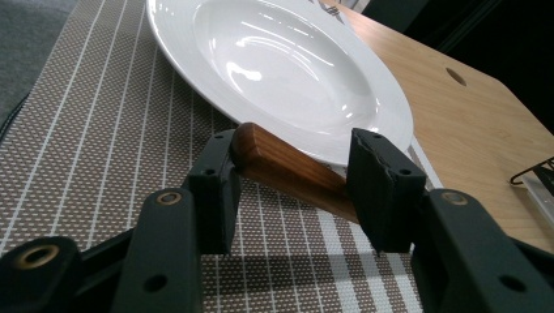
Which is nearest the camera out of the knife handle at [288, 171] and the spot at [488, 72]?
Answer:
knife handle at [288, 171]
Tell me how far it is between the knife handle at [288, 171] and the spot at [395, 39]. [centimeters]
Answer:
48.0
Find the distance between the spot at [469, 81] and the camera. [centimeters]
Answer:
54.2
Let me know the depth of the spot at [98, 273]. [centimeters]
Answer:
6.3
Distance of the spot at [422, 281] from the lens? [centimeters]
Answer:
7.4
If you stretched a string from the spot at [98, 273] straight to the spot at [422, 281], how long would it be? [centimeters]
Answer:
7.9
